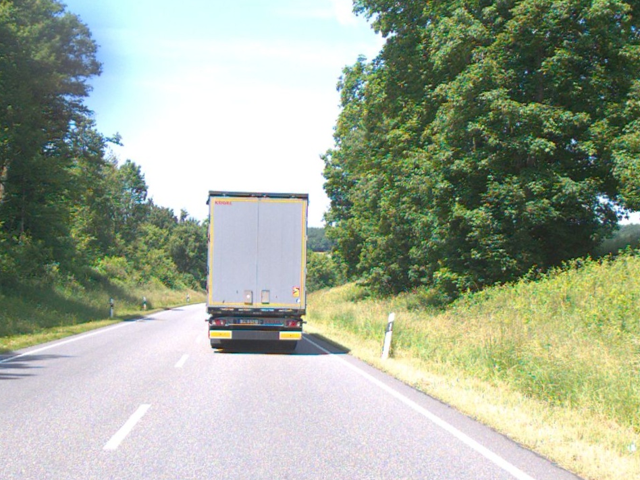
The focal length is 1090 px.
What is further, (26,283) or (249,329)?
(26,283)

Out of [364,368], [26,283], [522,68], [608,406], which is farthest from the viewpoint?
[26,283]

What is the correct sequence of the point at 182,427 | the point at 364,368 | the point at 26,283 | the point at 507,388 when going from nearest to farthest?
the point at 182,427 → the point at 507,388 → the point at 364,368 → the point at 26,283

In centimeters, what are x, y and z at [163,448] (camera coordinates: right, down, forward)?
(-155, 198, 1069)

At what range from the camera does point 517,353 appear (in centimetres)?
1827

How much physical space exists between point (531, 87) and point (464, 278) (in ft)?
22.3

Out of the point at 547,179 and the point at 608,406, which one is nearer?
the point at 608,406

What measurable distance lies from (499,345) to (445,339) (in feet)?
23.1

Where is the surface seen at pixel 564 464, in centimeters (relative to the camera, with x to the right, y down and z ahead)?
(225, 198, 1007)

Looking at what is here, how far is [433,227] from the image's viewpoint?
141 ft

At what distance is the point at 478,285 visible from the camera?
3883cm

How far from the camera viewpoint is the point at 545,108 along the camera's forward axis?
3690 cm

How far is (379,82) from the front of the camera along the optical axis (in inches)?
1836

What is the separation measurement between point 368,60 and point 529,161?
1057 centimetres

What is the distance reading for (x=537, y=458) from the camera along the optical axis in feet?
34.1

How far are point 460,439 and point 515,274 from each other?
88.3 ft

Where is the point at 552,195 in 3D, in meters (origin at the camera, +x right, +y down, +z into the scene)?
(7.76, -1.41, 36.86)

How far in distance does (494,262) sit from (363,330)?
6838 millimetres

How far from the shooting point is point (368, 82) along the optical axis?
46.7 m

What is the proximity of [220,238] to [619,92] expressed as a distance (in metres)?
19.1

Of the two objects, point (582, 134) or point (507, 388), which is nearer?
point (507, 388)

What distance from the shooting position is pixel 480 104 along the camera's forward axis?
39.3 meters

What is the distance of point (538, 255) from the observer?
37283mm
